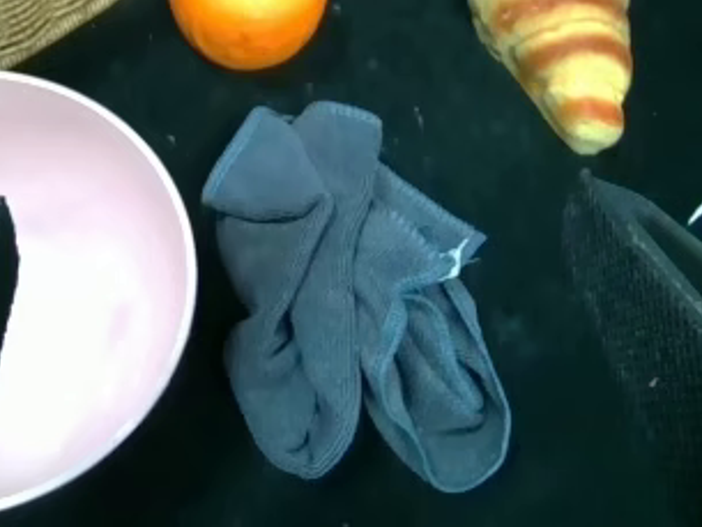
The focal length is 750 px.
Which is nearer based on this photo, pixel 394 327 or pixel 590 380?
pixel 394 327

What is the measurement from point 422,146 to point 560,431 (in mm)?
140

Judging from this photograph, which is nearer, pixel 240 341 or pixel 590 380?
pixel 240 341

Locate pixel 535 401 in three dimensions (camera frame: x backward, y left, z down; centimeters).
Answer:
(-32.7, -7.5, 5.7)

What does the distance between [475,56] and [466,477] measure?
21.4 cm

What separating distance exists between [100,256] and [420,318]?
0.408 feet

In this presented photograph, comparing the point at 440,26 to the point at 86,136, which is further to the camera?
the point at 440,26

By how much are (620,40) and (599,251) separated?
0.299 meters

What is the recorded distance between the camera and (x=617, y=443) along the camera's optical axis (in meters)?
0.331

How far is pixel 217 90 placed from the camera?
0.342 m

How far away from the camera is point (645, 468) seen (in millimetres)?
330

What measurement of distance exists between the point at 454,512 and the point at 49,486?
0.528 feet

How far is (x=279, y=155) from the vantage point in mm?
292

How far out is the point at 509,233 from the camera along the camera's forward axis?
0.357 m

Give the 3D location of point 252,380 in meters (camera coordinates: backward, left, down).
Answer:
(-0.267, 0.036, 0.042)

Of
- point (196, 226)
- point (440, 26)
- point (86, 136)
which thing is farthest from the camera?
point (440, 26)

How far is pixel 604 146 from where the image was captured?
0.382 meters

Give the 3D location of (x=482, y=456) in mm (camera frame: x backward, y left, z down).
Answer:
(-291, -47, 72)

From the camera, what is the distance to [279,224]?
279 millimetres

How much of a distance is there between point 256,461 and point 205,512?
0.088ft

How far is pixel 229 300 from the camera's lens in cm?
30.4

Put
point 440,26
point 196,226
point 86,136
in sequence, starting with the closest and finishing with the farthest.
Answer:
1. point 86,136
2. point 196,226
3. point 440,26

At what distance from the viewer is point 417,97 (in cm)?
37.2
